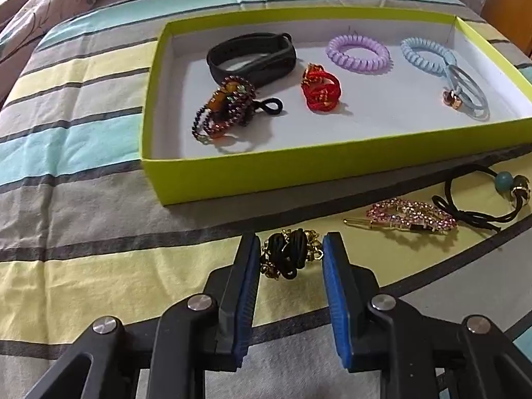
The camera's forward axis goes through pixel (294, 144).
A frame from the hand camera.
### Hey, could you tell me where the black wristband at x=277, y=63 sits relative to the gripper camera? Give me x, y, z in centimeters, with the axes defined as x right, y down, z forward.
(-1.1, -6.6, 21.0)

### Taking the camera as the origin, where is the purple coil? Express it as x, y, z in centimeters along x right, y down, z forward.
(5.6, -7.2, 23.0)

